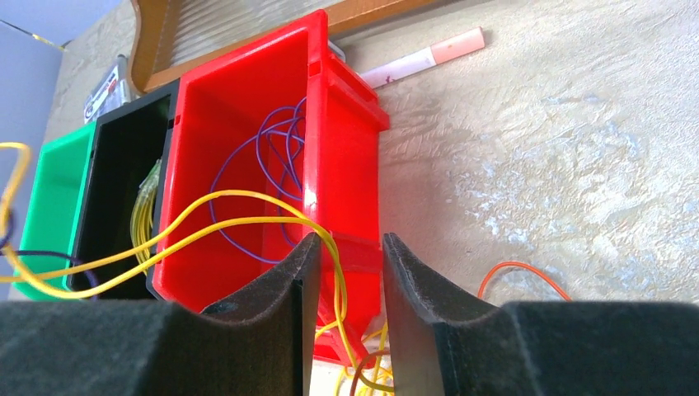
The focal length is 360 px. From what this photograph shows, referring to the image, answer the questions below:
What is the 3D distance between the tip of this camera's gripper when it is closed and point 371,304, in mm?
69

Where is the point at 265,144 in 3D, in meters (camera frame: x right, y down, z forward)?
(-0.068, -0.044, 0.266)

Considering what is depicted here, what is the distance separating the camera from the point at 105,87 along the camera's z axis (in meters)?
0.476

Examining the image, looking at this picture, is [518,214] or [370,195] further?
[370,195]

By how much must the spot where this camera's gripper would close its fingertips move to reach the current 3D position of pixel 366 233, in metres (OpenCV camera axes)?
(0.008, 0.002, 0.057)

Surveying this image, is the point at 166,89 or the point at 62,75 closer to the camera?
the point at 166,89

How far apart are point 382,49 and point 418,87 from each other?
0.046 metres

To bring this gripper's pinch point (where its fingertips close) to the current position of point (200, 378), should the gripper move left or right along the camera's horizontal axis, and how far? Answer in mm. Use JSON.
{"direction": "left", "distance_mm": 16}

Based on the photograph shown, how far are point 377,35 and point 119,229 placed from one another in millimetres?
263

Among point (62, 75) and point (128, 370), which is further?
point (62, 75)

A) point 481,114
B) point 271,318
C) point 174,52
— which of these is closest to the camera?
point 271,318

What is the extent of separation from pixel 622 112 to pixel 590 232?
5.9cm

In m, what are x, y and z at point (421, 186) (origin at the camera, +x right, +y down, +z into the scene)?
(0.040, -0.011, 0.218)

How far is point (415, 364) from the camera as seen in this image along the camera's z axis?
0.229ft

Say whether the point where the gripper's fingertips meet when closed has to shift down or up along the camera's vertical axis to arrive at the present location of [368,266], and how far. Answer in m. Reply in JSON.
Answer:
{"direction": "down", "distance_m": 0.019}

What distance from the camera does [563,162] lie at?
0.586 ft

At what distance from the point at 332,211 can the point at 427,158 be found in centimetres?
7.5

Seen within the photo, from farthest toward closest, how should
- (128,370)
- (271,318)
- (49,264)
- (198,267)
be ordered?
(49,264) > (198,267) > (271,318) > (128,370)

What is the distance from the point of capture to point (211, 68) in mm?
218

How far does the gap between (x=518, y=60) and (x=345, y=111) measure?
102 mm

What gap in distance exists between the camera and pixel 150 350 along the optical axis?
0.105ft

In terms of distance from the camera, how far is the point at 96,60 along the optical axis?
1.824 ft

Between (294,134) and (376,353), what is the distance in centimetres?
15.3

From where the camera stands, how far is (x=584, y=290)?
6.45 inches

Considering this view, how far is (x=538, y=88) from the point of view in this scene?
0.630 feet

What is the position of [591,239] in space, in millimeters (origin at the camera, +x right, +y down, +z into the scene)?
(110, 17, 166)

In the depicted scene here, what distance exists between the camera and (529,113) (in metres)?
0.192
